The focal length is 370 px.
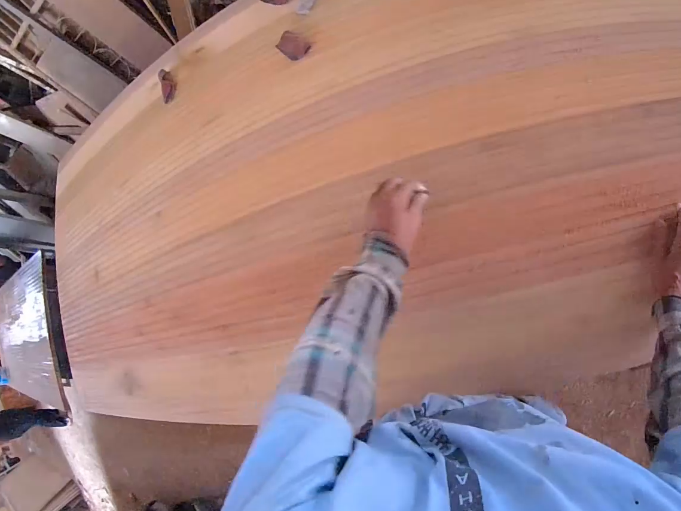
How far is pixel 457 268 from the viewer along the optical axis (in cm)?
55.9

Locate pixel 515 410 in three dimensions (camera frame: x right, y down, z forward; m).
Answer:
(0.189, 0.178, 0.353)

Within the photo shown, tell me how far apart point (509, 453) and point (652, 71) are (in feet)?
2.152

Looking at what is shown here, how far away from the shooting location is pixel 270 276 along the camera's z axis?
0.740 m

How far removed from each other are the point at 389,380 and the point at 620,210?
499mm

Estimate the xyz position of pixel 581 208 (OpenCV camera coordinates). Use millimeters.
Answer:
(367, -76, 474)

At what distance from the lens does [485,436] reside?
0.286m

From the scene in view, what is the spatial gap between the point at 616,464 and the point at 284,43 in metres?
0.916

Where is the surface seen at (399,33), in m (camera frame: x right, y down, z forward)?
(0.092, -0.434, 0.618)

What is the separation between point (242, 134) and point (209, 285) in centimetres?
34.3

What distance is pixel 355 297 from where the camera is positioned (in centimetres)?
43.9

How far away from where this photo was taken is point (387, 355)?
633mm

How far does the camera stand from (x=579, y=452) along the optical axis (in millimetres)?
233

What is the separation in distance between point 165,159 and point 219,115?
208 mm

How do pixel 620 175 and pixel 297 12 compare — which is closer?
pixel 620 175

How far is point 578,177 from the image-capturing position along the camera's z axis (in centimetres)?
47.5

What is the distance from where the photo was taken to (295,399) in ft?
1.086

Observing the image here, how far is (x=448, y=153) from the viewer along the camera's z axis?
1.838 feet

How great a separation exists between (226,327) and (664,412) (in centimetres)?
81.9
